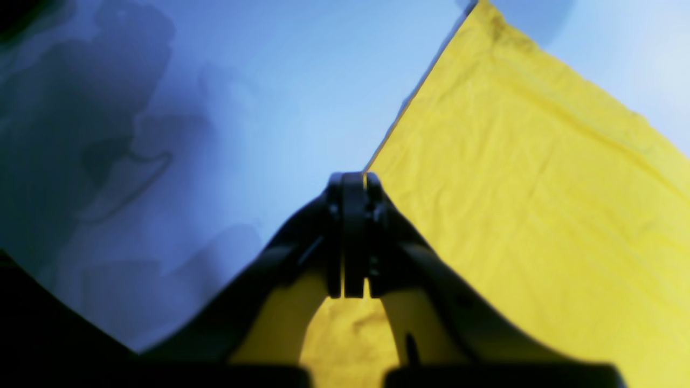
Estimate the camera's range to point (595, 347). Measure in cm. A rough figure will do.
25 centimeters.
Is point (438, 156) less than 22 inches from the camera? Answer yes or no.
Yes.
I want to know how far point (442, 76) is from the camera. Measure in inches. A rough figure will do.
12 inches.
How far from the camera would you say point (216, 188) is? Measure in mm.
257 millimeters.
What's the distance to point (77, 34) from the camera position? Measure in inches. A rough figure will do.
11 inches.
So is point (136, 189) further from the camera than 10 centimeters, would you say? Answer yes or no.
Yes.
